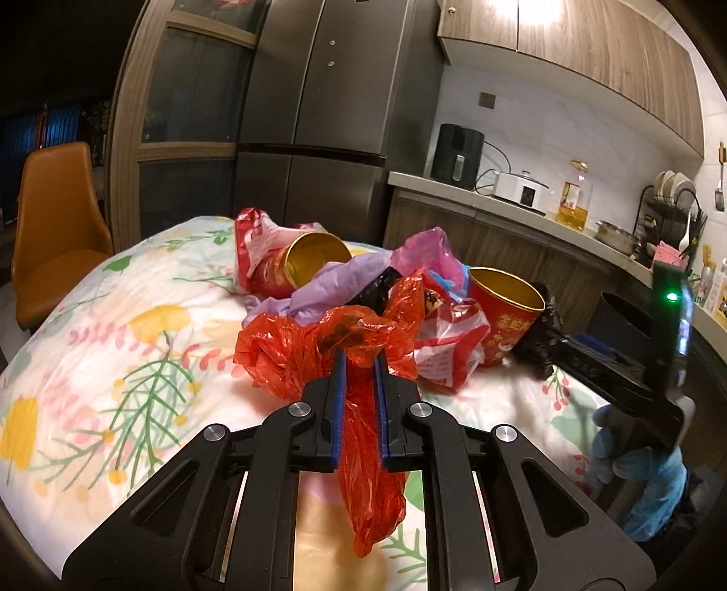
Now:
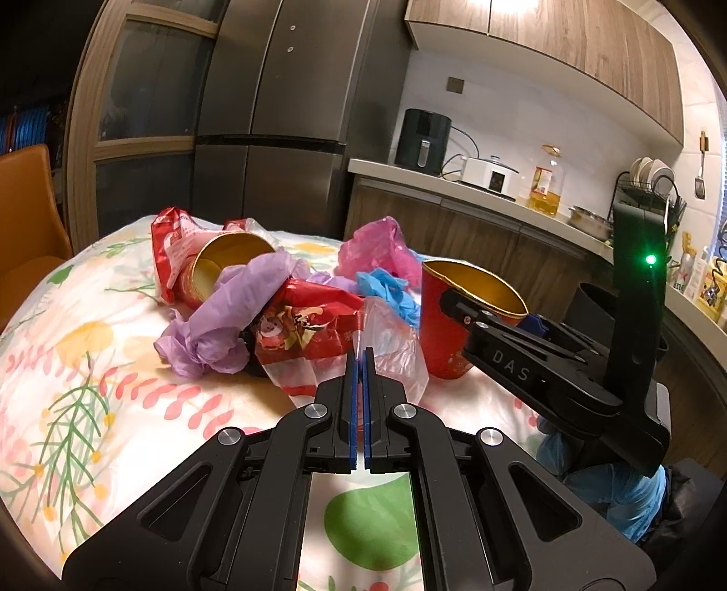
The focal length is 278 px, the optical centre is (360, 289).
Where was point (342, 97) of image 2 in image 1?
[382, 113]
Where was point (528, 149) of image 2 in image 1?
[557, 164]
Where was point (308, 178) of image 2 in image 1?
[350, 189]
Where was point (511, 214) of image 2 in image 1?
[541, 228]
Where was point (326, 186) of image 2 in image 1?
[367, 197]
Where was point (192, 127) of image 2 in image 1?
[234, 135]
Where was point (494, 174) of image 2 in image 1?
[525, 189]
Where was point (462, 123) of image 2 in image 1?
[494, 138]
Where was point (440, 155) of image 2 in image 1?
[474, 169]
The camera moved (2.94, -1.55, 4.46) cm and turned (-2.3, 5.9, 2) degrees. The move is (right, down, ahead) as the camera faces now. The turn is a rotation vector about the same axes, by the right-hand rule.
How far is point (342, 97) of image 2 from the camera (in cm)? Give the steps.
Match in image 1: (382, 113)
Lens distortion: too large to triangulate
Estimated depth ≈ 71.1 cm
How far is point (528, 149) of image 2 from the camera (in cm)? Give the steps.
Match in image 1: (557, 164)
Lens distortion: too large to triangulate
Estimated depth ≈ 111.3 cm
